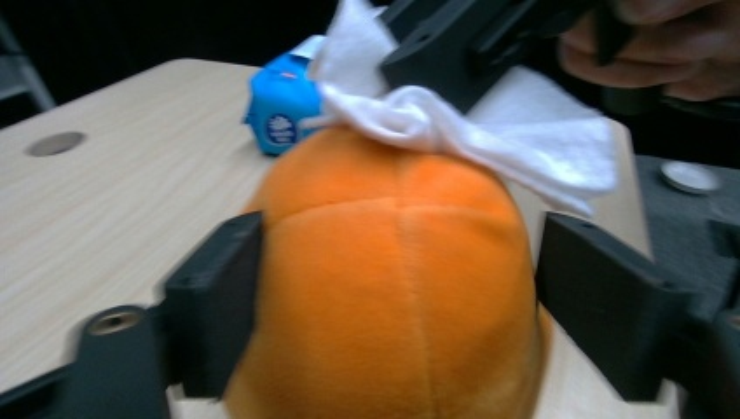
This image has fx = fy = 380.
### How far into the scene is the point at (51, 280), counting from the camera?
23.7 centimetres.

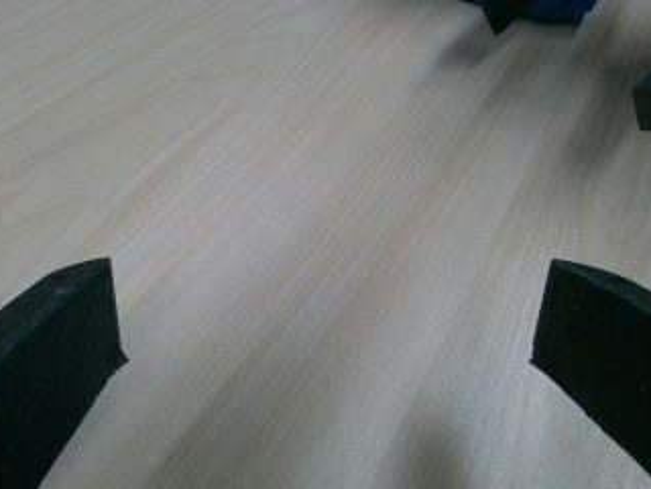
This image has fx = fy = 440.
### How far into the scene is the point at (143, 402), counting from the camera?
11.5 centimetres.

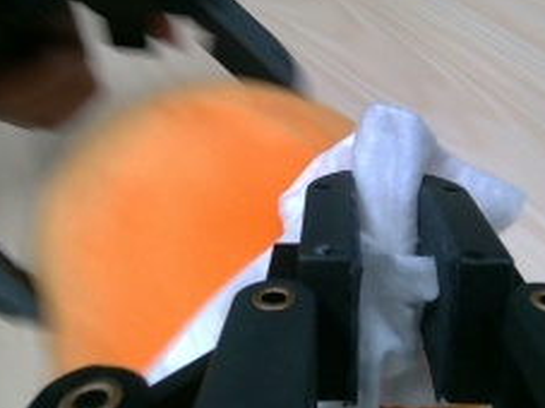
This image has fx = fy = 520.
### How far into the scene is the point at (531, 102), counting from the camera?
25.2 centimetres.

